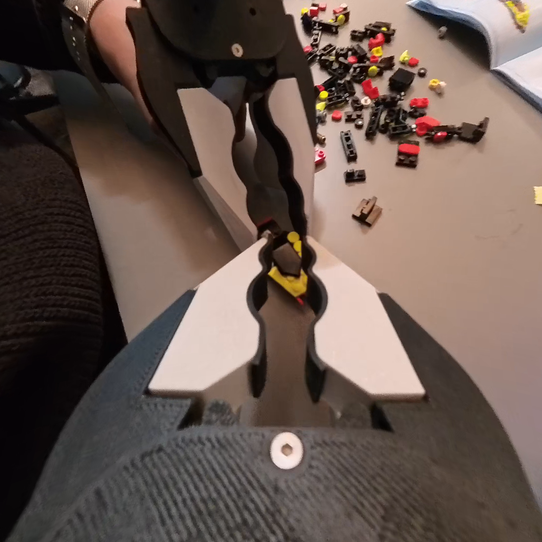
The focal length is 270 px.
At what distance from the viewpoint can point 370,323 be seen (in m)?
0.080

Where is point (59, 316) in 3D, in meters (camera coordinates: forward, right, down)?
(0.148, -0.108, 0.023)

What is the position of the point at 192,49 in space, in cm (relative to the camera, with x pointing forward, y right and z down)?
(12.7, -3.6, -10.5)

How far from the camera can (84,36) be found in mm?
174

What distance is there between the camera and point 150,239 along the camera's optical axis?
209 millimetres

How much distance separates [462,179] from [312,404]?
0.193 meters

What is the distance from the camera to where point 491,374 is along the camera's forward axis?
15.0cm

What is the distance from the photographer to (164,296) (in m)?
0.192

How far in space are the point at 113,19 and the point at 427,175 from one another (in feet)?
0.757

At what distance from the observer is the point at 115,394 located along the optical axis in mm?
66

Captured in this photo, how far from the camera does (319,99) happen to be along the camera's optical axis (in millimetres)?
240

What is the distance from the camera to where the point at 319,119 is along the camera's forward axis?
22.9 cm

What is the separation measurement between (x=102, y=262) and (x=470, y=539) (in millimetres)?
236

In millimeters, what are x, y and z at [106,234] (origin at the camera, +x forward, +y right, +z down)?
(216, -125, -29)

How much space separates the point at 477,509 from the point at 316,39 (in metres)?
0.348

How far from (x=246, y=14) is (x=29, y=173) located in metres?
0.166

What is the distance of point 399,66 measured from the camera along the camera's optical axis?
9.53 inches

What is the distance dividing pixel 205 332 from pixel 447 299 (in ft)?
0.516
